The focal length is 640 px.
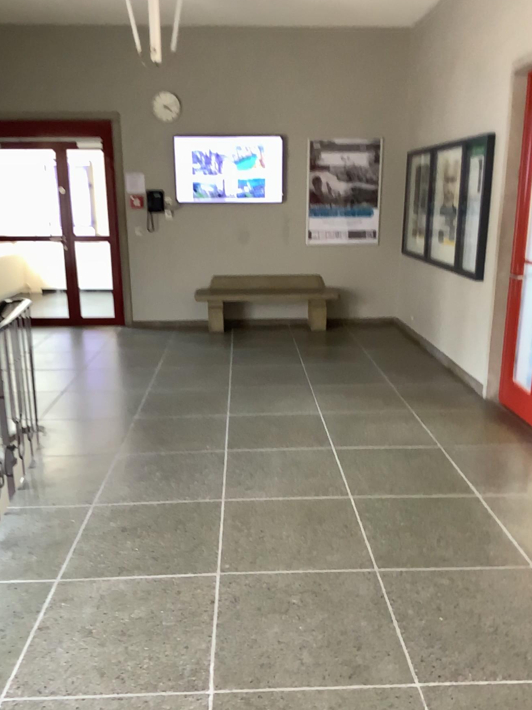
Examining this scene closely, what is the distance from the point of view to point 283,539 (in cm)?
304

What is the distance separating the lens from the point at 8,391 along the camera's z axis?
3.39 m

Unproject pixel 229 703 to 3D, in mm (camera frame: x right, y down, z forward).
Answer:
(-117, 1122, 2067)

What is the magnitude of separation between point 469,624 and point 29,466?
263cm

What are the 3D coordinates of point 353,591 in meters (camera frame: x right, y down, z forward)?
(0.36, 0.97, 2.64)

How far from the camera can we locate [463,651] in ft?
7.50

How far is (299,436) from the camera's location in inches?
168

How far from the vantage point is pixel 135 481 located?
11.9 ft

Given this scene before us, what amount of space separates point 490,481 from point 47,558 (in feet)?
7.78

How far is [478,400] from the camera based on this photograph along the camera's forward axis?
16.4ft

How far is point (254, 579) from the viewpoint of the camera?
107 inches

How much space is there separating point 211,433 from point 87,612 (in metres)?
1.92

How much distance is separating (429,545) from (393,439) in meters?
1.31

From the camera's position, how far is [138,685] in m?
2.14

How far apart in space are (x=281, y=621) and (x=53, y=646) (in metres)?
0.84

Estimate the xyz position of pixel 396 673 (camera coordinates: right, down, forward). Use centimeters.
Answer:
(44, 108, 218)

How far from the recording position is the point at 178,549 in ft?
9.72
